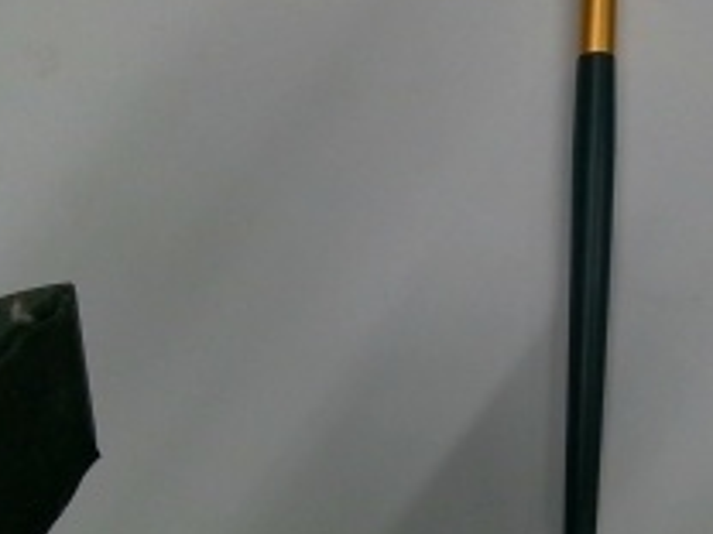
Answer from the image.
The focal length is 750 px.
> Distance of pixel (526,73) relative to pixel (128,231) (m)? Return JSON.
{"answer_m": 0.087}
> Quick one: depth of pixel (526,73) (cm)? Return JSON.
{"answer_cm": 15.3}
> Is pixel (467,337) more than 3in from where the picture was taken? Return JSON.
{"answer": true}
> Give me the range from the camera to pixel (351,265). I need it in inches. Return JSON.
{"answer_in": 5.9}
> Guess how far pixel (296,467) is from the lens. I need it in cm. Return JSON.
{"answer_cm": 14.3}
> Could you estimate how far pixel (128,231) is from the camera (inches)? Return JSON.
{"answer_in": 6.1}
